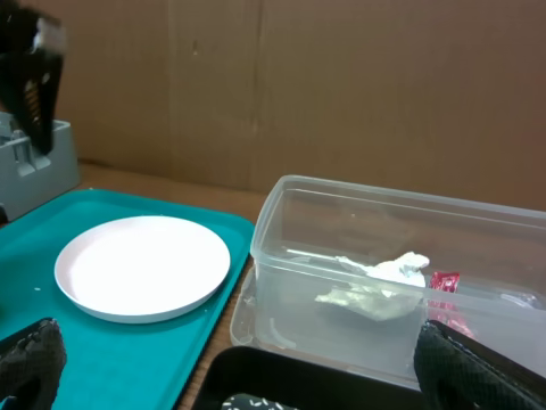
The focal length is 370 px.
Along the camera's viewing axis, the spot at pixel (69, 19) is 58.7 cm out.
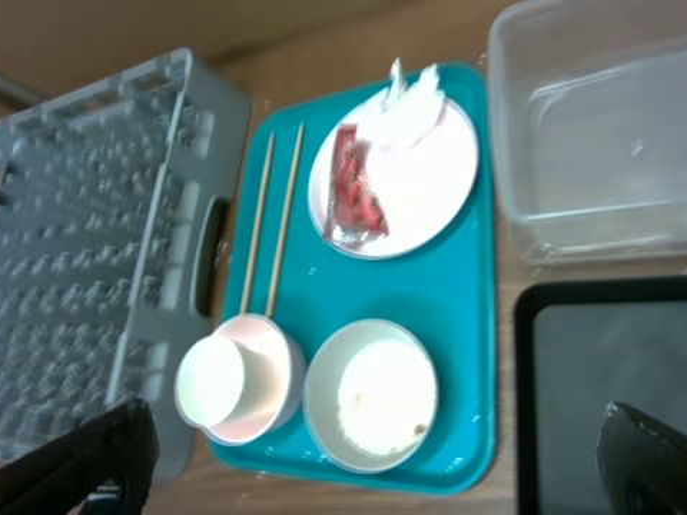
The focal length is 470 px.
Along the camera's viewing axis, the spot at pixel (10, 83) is 94.2 cm out.
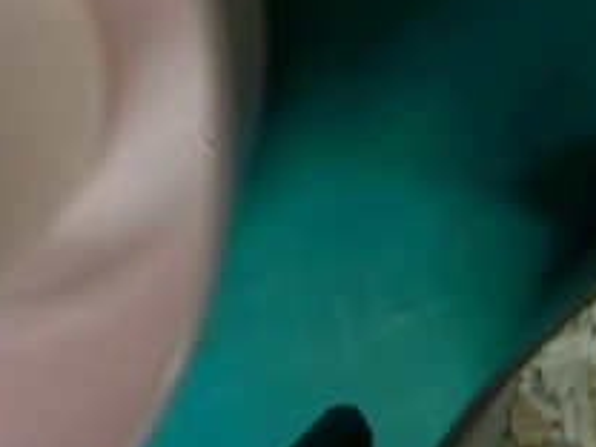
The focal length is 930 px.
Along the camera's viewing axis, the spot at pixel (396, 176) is 13.1 cm out.
